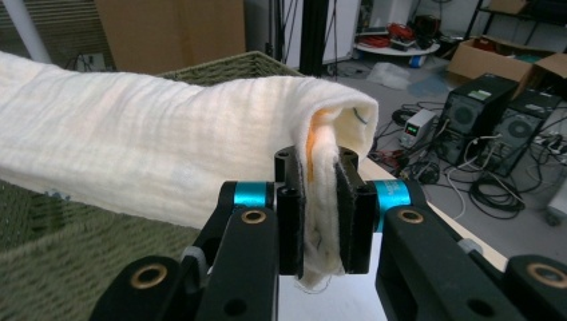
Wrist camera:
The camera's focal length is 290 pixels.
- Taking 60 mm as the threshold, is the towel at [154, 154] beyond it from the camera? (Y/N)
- Y
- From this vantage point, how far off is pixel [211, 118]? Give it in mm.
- About 126 mm
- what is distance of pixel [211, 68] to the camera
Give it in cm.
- About 46.2 cm
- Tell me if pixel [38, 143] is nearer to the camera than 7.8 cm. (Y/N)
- N
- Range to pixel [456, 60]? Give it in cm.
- About 218.0 cm
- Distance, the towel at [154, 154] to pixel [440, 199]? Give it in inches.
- About 55.5 in
